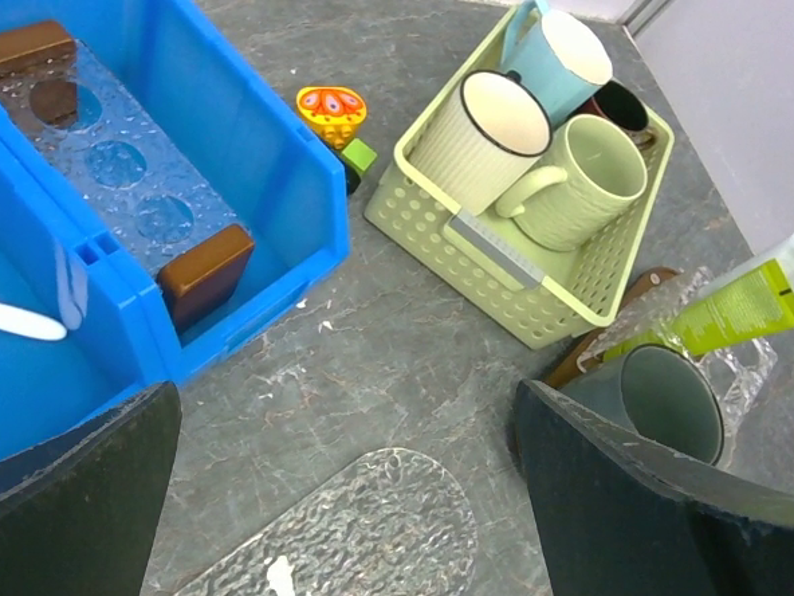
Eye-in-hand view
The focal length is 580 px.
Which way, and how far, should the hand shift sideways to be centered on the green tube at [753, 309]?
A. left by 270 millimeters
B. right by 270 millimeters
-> B
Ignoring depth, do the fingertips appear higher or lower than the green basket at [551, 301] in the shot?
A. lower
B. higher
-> A
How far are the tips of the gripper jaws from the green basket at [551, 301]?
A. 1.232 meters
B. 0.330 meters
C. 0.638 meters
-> B
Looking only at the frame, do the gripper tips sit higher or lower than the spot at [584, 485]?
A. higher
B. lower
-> A
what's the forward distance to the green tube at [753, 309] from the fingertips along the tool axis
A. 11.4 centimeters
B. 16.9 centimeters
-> B
